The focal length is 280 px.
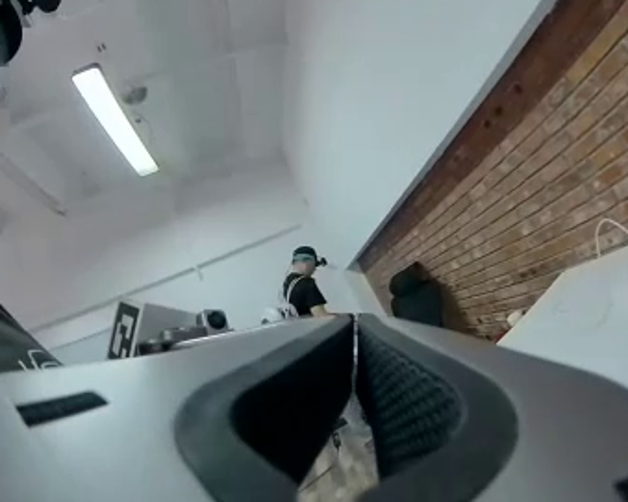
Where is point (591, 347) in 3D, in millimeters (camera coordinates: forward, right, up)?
(403, 527, -228)

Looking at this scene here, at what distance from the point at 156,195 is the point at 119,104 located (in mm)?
1754

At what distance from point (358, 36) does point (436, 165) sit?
761mm

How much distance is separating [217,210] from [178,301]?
1.091 metres

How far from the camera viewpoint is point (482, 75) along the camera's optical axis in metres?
0.646

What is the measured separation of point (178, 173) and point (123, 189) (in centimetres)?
85.6

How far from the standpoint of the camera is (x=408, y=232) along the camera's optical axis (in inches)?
69.74

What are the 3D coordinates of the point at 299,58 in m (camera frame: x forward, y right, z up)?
(1.796, -0.150, 1.439)

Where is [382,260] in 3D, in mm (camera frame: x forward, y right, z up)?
(2384, 582, -91)

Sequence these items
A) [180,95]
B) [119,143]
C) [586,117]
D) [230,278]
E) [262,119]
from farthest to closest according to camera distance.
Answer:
[230,278] → [262,119] → [180,95] → [119,143] → [586,117]

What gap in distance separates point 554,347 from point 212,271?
3.019m

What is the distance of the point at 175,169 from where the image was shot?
3003 millimetres

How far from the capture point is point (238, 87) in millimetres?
2238

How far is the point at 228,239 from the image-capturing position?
3.151 meters

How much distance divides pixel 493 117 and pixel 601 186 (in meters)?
0.451

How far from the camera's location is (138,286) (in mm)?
2950

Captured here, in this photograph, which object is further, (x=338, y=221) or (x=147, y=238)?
(x=147, y=238)

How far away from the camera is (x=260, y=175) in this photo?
3.387m

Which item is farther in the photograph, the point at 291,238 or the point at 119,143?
the point at 291,238

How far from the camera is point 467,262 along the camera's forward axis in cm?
135.6

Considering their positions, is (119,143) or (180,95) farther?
(180,95)

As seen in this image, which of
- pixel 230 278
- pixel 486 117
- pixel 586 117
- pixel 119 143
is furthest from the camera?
pixel 230 278

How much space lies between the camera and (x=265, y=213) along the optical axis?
3.252 meters
